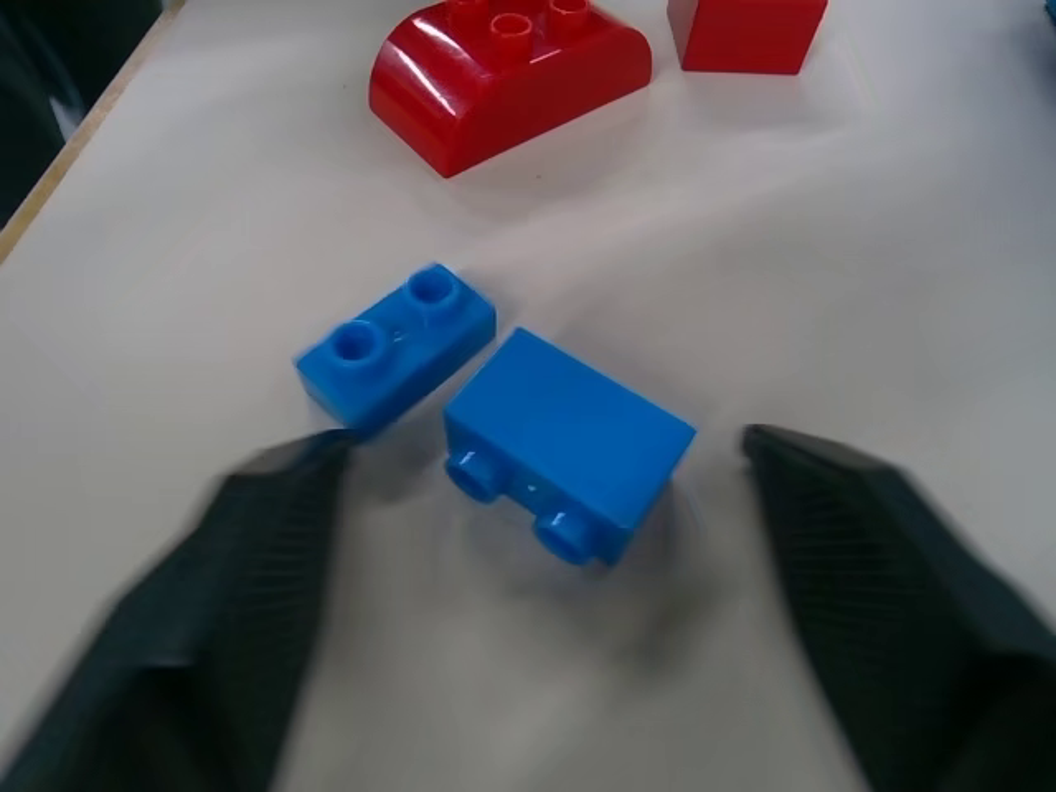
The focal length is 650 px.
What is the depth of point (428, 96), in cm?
13.9
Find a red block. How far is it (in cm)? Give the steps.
Pixel: (761, 37)
Opposite edges: (675, 37), (814, 37)
Size in pixels = 814 - 675 = 139 px
True size ≈ 3.4 cm
Distance = focal length * true size / size in pixels = 650 * 3.4 / 139 = 15.9 cm
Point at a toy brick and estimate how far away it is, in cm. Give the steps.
Pixel: (386, 358)
Opposite edges: (324, 407), (473, 289)
Size in pixels = sqrt((473 - 324)^2 + (407 - 289)^2) = 190 px
True size ≈ 3.2 cm
Distance = focal length * true size / size in pixels = 650 * 3.2 / 190 = 10.9 cm
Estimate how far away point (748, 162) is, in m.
0.150
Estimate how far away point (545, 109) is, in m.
0.147
